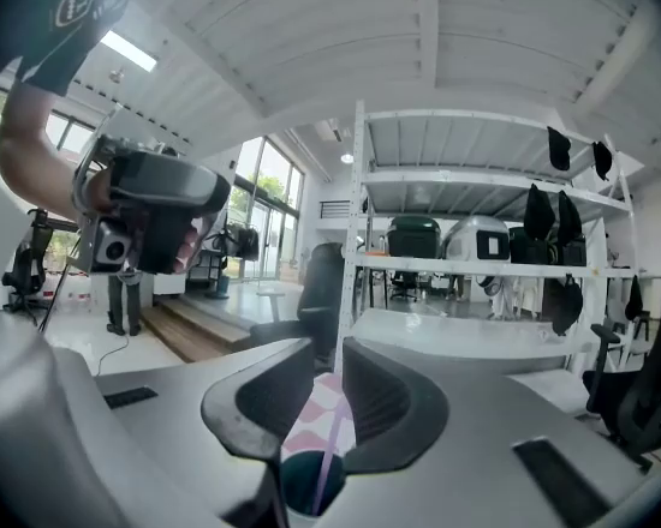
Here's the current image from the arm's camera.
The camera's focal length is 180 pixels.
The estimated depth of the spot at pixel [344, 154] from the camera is 569 cm.
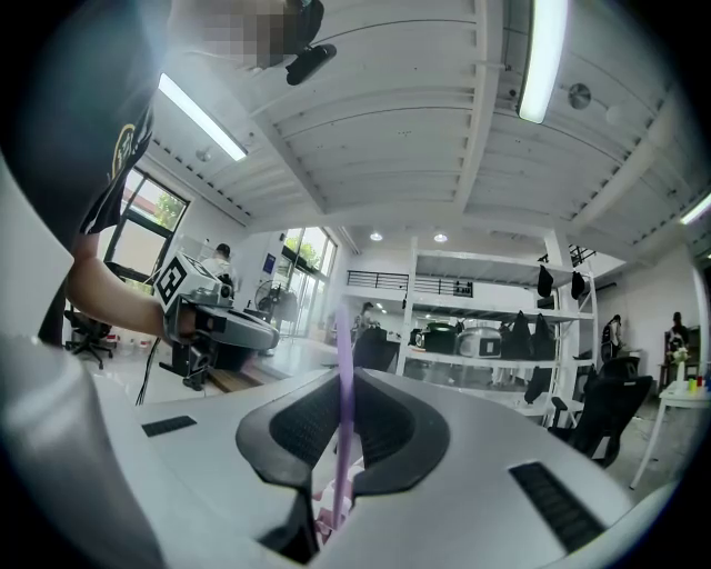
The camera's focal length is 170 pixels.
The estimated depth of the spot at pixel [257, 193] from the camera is 236 cm.
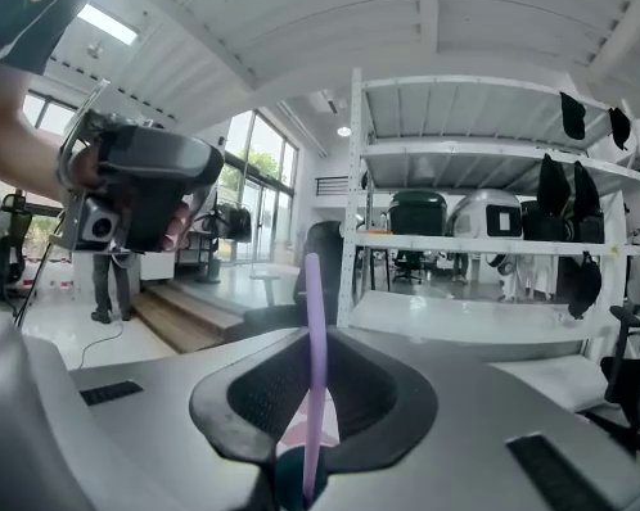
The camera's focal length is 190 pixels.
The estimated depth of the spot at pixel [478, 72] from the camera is 95 cm.
